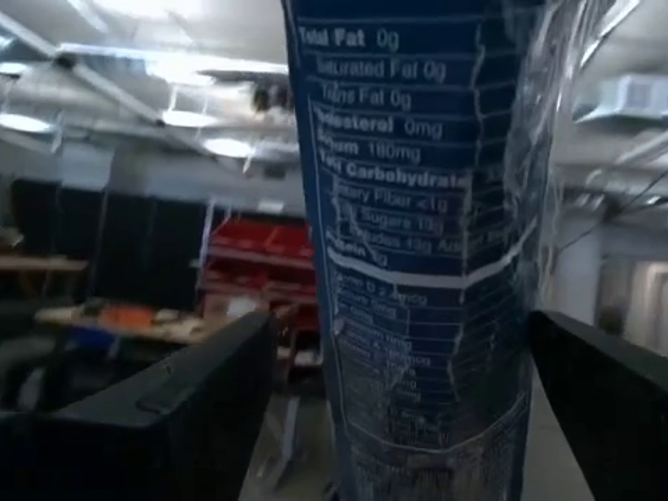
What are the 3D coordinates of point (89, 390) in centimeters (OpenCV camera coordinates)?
(-135.2, 78.0, 261.3)

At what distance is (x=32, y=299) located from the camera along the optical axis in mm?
3539

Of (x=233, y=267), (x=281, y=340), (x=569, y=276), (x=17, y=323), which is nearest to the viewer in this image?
(x=281, y=340)

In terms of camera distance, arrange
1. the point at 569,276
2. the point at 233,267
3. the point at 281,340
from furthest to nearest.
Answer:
1. the point at 569,276
2. the point at 233,267
3. the point at 281,340

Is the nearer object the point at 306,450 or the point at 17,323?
the point at 306,450

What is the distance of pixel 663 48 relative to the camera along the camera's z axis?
3001 millimetres

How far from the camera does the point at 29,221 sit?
15.213 feet

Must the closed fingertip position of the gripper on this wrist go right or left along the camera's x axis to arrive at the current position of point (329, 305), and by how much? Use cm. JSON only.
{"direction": "left", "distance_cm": 2.1}

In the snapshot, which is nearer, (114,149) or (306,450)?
(306,450)

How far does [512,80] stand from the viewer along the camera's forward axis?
0.07 m

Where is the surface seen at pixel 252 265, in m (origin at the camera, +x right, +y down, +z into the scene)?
(-0.721, 0.133, 4.138)

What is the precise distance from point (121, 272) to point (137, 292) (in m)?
0.27

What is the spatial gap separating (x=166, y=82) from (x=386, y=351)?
515.8 cm

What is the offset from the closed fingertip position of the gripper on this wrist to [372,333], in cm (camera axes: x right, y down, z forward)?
(-1.2, -0.3, -1.6)

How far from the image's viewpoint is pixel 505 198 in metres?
0.08

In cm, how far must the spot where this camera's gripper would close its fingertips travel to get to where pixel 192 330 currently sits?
291.5

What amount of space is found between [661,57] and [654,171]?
176.9 centimetres

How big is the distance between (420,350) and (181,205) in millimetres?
4818

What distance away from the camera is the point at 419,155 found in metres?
0.08

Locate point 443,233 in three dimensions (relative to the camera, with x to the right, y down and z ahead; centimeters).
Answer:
(2.0, -0.3, 8.2)

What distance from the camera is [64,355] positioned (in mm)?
2906

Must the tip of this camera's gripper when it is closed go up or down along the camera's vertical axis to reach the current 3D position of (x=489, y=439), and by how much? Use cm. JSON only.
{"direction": "down", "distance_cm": 2.3}

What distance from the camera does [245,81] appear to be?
424.9 centimetres

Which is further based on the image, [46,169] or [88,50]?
[46,169]

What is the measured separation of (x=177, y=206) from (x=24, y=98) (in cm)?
219.7

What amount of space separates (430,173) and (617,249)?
5641mm

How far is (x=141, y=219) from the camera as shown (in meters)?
4.62
